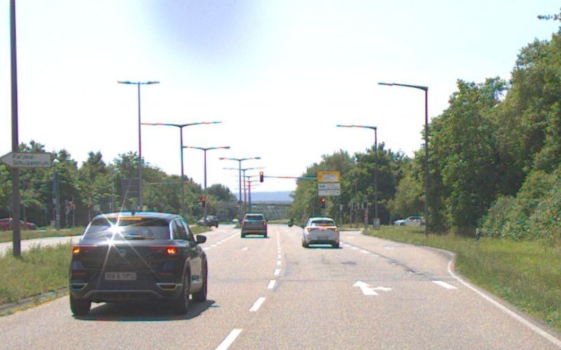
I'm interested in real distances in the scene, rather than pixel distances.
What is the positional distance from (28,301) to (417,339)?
845 cm

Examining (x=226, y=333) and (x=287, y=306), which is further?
(x=287, y=306)

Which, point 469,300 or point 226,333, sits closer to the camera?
point 226,333

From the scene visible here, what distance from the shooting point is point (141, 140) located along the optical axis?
2578 inches

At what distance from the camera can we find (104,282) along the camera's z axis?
16.6 m

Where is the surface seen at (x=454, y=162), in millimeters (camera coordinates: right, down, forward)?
(11633, -794, 74133)

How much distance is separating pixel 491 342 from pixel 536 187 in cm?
4861

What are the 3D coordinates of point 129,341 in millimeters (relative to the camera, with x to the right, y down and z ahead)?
(-1820, 1932, 13834)

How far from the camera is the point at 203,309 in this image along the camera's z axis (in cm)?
1838

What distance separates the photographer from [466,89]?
7866 centimetres

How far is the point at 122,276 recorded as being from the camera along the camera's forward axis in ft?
54.6

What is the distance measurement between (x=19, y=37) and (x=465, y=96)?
48.1 metres

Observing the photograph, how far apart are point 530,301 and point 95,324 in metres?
7.19

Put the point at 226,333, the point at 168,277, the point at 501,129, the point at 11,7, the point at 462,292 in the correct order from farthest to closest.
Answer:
the point at 501,129
the point at 11,7
the point at 462,292
the point at 168,277
the point at 226,333

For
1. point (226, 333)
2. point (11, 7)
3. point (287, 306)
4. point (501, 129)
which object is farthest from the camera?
point (501, 129)

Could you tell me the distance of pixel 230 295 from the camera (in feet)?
71.2

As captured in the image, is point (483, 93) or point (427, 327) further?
point (483, 93)

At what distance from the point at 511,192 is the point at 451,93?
9324 mm

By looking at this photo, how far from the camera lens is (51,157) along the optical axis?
34.4 meters

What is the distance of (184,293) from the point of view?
17280 mm

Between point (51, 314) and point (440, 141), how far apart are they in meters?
62.9

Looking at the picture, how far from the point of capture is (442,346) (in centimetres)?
1287

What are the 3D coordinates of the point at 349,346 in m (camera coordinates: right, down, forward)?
(0.79, 1.89, 12.85)
